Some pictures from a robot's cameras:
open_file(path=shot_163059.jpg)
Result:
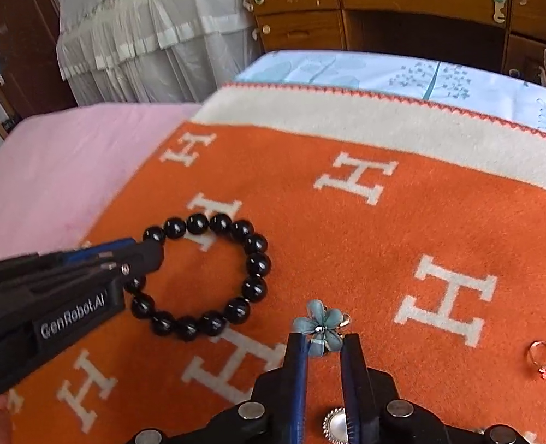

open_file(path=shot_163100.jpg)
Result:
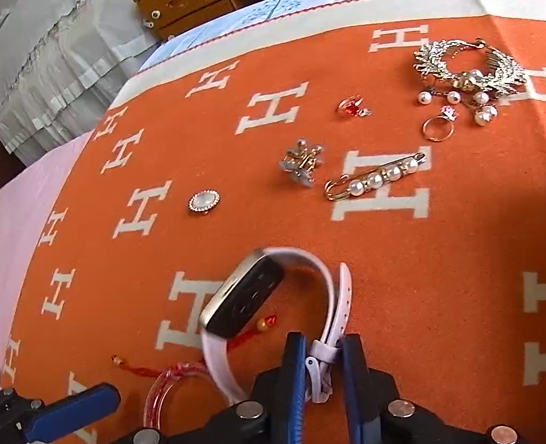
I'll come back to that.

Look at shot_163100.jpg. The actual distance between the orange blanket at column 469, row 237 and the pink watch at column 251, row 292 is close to 96 mm.
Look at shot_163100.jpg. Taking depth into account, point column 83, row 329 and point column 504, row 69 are 329 mm apart.
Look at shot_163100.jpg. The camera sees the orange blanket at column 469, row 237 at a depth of 123 mm.
